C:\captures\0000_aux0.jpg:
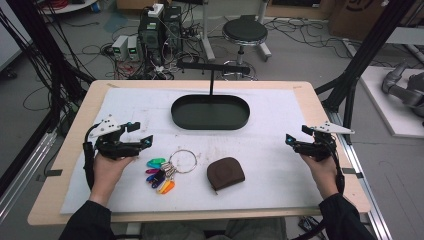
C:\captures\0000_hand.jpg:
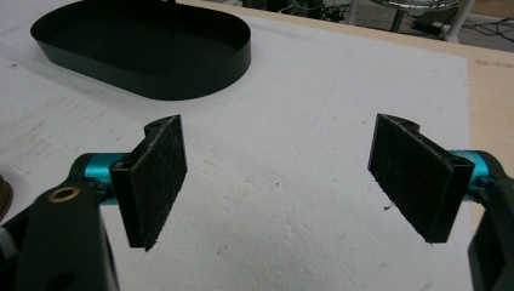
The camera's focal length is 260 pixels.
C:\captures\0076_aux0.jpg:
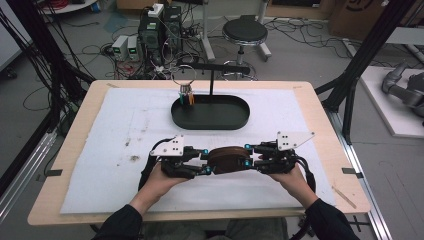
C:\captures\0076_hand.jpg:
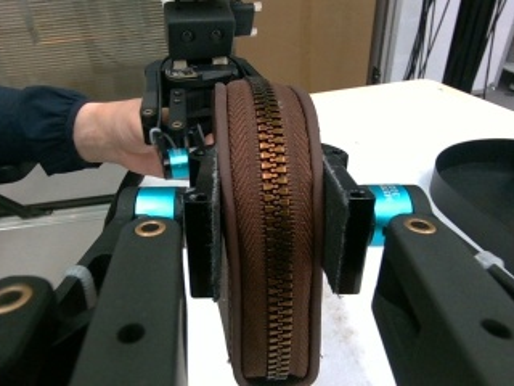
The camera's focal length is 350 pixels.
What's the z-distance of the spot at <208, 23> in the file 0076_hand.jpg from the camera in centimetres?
roughly 20.5 cm
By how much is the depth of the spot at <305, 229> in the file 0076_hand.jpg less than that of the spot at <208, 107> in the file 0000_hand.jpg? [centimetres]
15.8 cm
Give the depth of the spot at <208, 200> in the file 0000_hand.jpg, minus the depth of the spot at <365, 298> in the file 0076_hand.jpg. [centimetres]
-6.7 cm
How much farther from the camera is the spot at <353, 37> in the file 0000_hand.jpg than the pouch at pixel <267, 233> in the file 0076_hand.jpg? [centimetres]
24.8 cm
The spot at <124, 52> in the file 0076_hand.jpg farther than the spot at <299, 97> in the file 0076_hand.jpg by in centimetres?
roughly 127.3 cm
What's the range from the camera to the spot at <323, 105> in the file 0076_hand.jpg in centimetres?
roughly 59.1 cm
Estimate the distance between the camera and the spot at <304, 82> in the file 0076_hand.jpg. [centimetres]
roughly 190.7 cm
